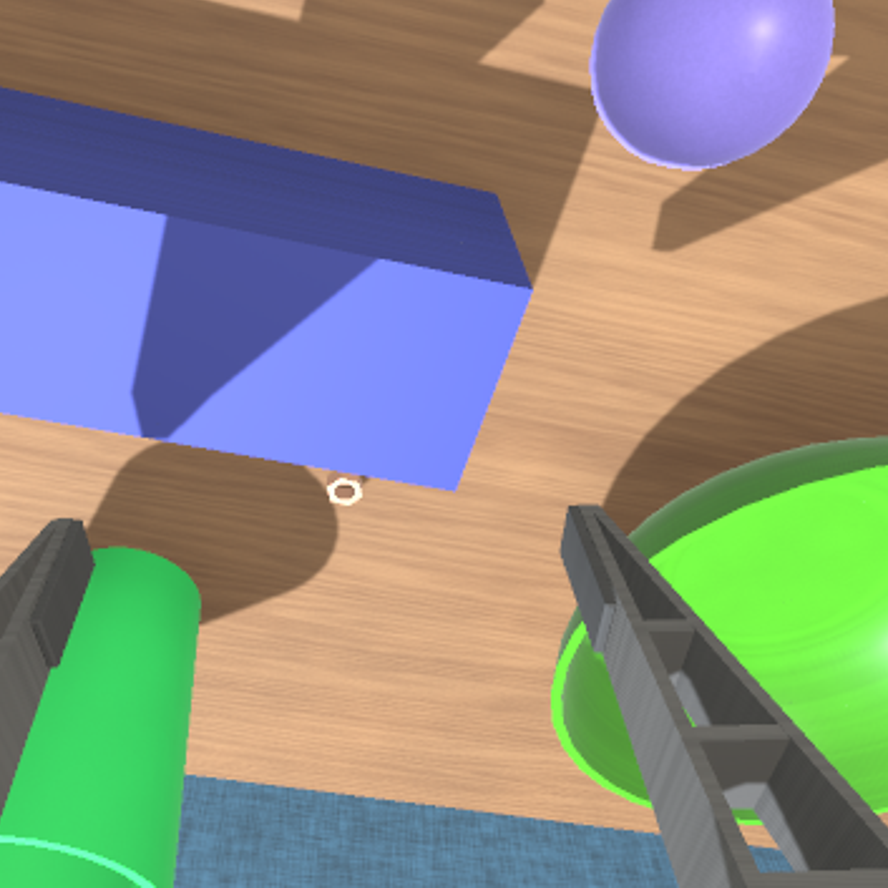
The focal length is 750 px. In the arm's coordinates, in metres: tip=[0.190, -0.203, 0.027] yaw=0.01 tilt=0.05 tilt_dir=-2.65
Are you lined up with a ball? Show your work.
Ball: pixel (713, 46)
Where the gripper would land: (332, 456)
Offset right in the picture: about 0.063 m
Offset up in the picture: about 0.075 m
Picture right, in the arm's axes = (cos(yaw), sin(yaw)) = (cos(0.01), sin(0.01)) = (1.000, 0.010)
Picture up, in the arm's axes = (-sin(yaw), cos(yaw)) = (-0.010, 1.000)
Move = offset right * picture right + offset up * picture up = 0.063 * (1.000, 0.010) + 0.075 * (-0.010, 1.000) = (0.062, 0.076) m
Target = tip + move = (0.190, -0.203) + (0.062, 0.076) = (0.252, -0.127) m
Length of the move = sqrt(0.062^2 + 0.076^2) = 0.098 m
Lined up (within 0.02 m)? 0.098 >= 0.02, so no
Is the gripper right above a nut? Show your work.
Nut: pixel (343, 494)
Where the gripper would land: (332, 456)
Offset right in the picture: about -0.001 m
Offset up in the picture: about -0.053 m
Picture right, in the arm's axes = (cos(yaw), sin(yaw)) = (cos(0.01), sin(0.01)) = (1.000, 0.010)
Picture up, in the arm's axes = (-sin(yaw), cos(yaw)) = (-0.010, 1.000)
Move = offset right * picture right + offset up * picture up = -0.001 * (1.000, 0.010) + (-0.053) * (-0.010, 1.000) = (0.000, -0.053) m
Target = tip + move = (0.190, -0.203) + (0.000, -0.053) = (0.190, -0.256) m
Length of the move = sqrt(0.000^2 + (-0.053)^2) = 0.053 m
Lined up (within 0.02 m)? 0.053 >= 0.02, so no
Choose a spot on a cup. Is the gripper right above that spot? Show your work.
Cup: pixel (106, 740)
Where the gripper would land: (332, 456)
Offset right in the picture: about -0.058 m
Offset up in the picture: about -0.076 m
Picture right, in the arm's axes = (cos(yaw), sin(yaw)) = (cos(0.01), sin(0.01)) = (1.000, 0.010)
Picture up, in the arm's axes = (-sin(yaw), cos(yaw)) = (-0.010, 1.000)
Move = offset right * picture right + offset up * picture up = -0.058 * (1.000, 0.010) + (-0.076) * (-0.010, 1.000) = (-0.057, -0.077) m
Target = tip + move = (0.190, -0.203) + (-0.057, -0.077) = (0.133, -0.280) m
Length of the move = sqrt((-0.057)^2 + (-0.077)^2) = 0.096 m
Lined up (within 0.02 m)? 0.096 >= 0.02, so no
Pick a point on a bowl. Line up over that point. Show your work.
Bowl: pixel (831, 612)
Where the gripper would land: (332, 456)
Offset right in the picture: about 0.160 m
Offset up in the picture: about -0.104 m
Picture right, in the arm's axes = (cos(yaw), sin(yaw)) = (cos(0.01), sin(0.01)) = (1.000, 0.010)
Picture up, in the arm's axes = (-sin(yaw), cos(yaw)) = (-0.010, 1.000)
Move = offset right * picture right + offset up * picture up = 0.160 * (1.000, 0.010) + (-0.104) * (-0.010, 1.000) = (0.161, -0.102) m
Target = tip + move = (0.190, -0.203) + (0.161, -0.102) = (0.351, -0.305) m
Length of the move = sqrt(0.161^2 + (-0.102)^2) = 0.191 m
Lined up already (within 0.02 m)? 0.191 >= 0.02, so no
